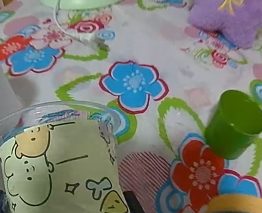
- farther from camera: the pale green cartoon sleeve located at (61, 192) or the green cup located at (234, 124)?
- The green cup
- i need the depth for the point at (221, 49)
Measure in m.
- 0.344 m
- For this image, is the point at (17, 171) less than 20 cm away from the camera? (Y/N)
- Y
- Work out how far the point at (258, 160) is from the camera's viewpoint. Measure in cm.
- 22.3 cm
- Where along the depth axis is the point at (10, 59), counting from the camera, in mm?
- 286 mm
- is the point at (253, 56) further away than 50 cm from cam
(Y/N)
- N
